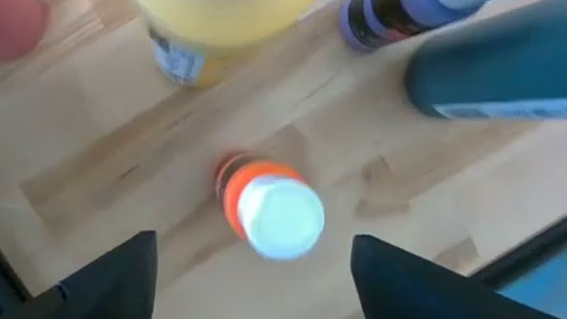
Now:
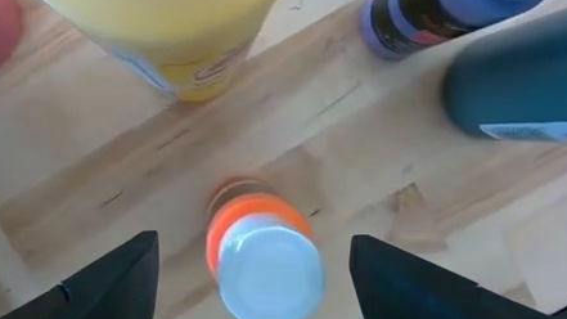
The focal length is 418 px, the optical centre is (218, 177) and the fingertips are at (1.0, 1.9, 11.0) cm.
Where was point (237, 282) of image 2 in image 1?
[261, 221]
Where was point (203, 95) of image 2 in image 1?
[210, 82]
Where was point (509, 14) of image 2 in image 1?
[455, 20]
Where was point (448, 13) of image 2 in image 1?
[409, 16]
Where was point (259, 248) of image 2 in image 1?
[276, 198]
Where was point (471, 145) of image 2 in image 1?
[428, 124]
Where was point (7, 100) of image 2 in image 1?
[33, 85]
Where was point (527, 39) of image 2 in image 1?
[470, 37]
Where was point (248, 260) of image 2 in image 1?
[269, 205]
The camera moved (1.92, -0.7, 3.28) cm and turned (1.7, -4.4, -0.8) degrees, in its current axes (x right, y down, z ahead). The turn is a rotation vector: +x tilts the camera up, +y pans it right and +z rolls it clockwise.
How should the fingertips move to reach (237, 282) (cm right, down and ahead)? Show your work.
In image 1: (261, 221)
Lens distortion: small
With the camera's turn undone = (261, 221) rotated by (-1.7, 4.4, 0.8) degrees = (293, 235)
Shift in x = 293 - 237 = 56 px
Pixels from centre = 293 - 218 = 75 px
Depth = (focal length × move right - pixels from centre × move ahead) / shift = (418 × 1.92 - 75 × 3.28) / 56 = (802.56 - 246) / 56 = 556.56 / 56 = 9.9 cm
Right of the camera = (x - centre x) × depth / focal length = (237 - 218) × 9.9 / 418 = 0.5 cm
Down from the camera = (y - centre y) × depth / focal length = (282 - 177) × 9.9 / 418 = 2.5 cm
Offset = (right, down, depth) - fingertips = (0.5, 2.5, 9.9) - (1.0, 1.9, 11.0) = (-0.5, 0.6, -1.1) cm
Between the fingers? yes
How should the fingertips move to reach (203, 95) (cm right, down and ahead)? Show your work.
In image 1: (210, 82)
Lens distortion: small
With the camera's turn undone = (210, 82) rotated by (-1.7, 4.4, 0.8) degrees = (243, 95)
Shift in x = 243 - 203 = 40 px
Pixels from centre = 243 - 218 = 25 px
Depth = (focal length × move right - pixels from centre × move ahead) / shift = (418 × 1.92 - 25 × 3.28) / 40 = (802.56 - 82) / 40 = 720.56 / 40 = 18.0 cm
Right of the camera = (x - centre x) × depth / focal length = (203 - 218) × 18.0 / 418 = -0.6 cm
Down from the camera = (y - centre y) × depth / focal length = (95 - 177) × 18.0 / 418 = -3.5 cm
Offset = (right, down, depth) - fingertips = (-0.6, -3.5, 18.0) - (1.0, 1.9, 11.0) = (-1.6, -5.4, 7.0) cm
Between the fingers? no
